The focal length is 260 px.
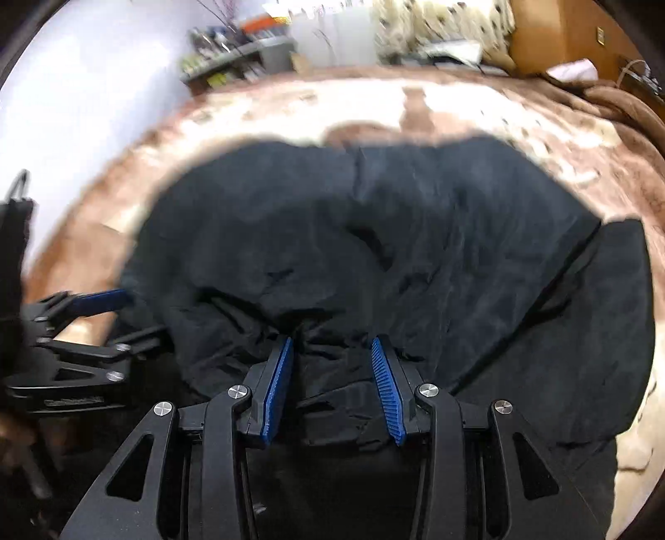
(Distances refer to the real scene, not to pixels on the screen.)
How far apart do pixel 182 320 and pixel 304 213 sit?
89 mm

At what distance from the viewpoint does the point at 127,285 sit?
0.132m

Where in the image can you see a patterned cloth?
(437, 25)

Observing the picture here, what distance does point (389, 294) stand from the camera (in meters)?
0.124

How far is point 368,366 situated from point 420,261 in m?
0.059

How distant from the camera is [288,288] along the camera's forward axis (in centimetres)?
12.1

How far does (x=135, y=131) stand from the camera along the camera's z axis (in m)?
1.040

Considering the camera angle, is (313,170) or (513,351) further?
(313,170)

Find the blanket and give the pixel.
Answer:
(540,124)

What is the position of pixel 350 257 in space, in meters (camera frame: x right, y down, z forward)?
(0.010, -0.011, 0.129)

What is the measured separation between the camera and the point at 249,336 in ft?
0.386

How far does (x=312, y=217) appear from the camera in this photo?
0.439 feet

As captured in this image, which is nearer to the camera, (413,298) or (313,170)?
(413,298)

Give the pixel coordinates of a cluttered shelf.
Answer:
(233, 54)

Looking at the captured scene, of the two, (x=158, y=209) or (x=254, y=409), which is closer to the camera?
(x=254, y=409)

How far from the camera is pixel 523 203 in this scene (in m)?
0.125

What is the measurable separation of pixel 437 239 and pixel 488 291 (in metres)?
0.040

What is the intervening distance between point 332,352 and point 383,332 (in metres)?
0.026

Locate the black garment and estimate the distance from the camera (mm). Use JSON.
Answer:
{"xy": [374, 232], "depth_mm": 133}

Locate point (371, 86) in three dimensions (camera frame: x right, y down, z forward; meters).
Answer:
(0.111, -0.529, 0.548)

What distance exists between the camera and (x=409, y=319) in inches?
4.71
